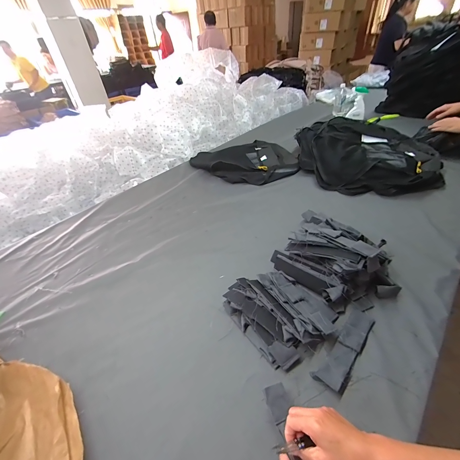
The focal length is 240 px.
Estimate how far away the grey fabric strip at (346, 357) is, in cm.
50.0
